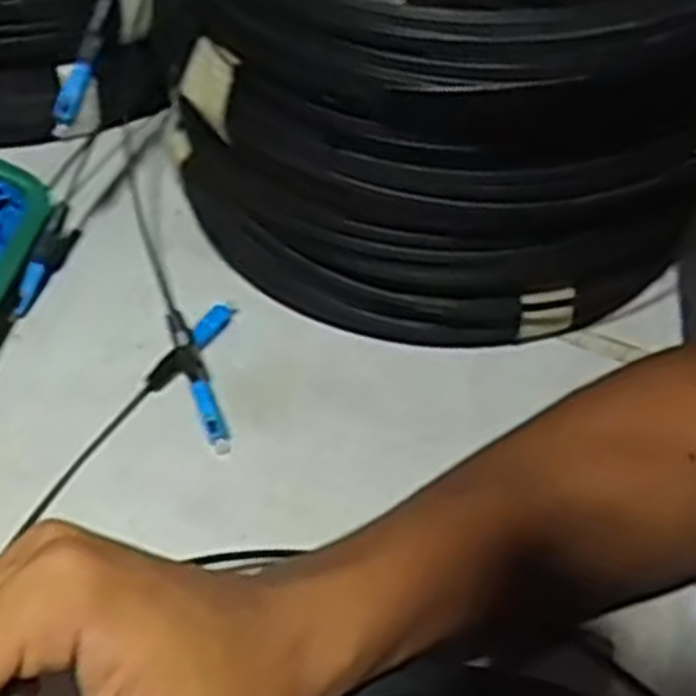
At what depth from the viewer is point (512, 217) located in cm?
39.3

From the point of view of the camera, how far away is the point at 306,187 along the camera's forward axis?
0.407 meters

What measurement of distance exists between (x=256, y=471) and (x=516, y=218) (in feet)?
0.478

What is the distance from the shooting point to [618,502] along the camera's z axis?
1.129ft

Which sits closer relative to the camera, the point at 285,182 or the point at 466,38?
the point at 466,38

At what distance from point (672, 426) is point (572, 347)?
0.122 meters

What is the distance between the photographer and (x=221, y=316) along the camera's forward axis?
1.526 feet

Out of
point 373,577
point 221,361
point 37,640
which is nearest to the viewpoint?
point 37,640

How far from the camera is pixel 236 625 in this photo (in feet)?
0.889

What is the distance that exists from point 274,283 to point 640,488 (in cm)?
19.4

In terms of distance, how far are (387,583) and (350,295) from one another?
0.169m

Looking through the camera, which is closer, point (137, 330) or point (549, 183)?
point (549, 183)

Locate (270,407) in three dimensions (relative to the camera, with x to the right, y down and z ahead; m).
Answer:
(-0.034, 0.026, 0.445)

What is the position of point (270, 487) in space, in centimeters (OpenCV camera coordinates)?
(-3.2, 5.7, 41.8)

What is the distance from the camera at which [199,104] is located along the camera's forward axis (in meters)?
0.408

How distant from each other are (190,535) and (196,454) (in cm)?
3.8

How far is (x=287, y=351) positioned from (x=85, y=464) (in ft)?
0.342

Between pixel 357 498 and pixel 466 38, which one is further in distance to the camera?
pixel 357 498

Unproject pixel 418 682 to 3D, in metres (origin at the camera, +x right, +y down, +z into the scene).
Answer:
(0.021, 0.100, 0.313)

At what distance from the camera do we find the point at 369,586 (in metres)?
0.302

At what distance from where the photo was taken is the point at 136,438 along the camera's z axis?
16.97 inches

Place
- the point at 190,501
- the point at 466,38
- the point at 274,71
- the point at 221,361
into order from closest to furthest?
1. the point at 466,38
2. the point at 274,71
3. the point at 190,501
4. the point at 221,361

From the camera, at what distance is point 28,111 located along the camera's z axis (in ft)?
1.745
